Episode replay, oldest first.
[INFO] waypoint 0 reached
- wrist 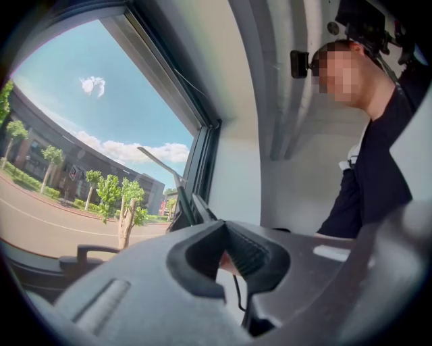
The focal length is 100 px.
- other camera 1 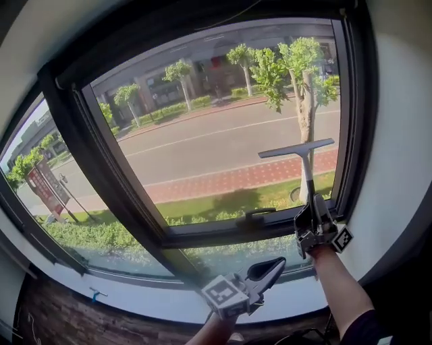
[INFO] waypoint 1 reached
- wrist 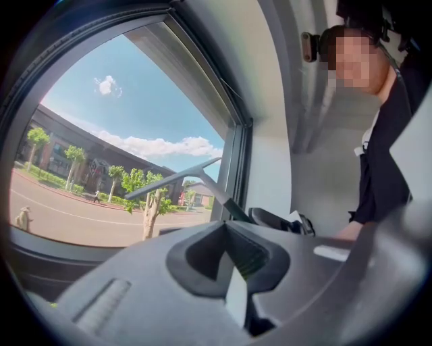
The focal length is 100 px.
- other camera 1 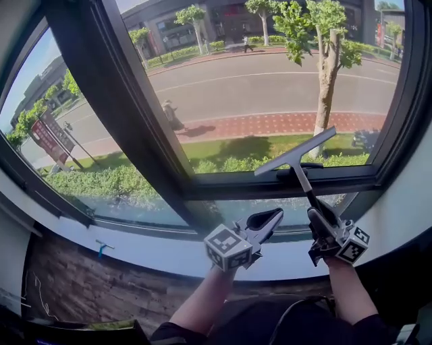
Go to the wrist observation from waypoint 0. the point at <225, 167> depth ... 52.8cm.
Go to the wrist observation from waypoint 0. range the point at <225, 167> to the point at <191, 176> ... 17.7cm.
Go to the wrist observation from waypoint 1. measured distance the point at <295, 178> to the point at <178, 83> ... 165.4cm.
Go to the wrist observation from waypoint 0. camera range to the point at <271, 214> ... 118.9cm.
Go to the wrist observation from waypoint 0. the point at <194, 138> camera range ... 63.4cm.
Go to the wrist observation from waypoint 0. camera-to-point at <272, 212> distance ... 119.1cm.
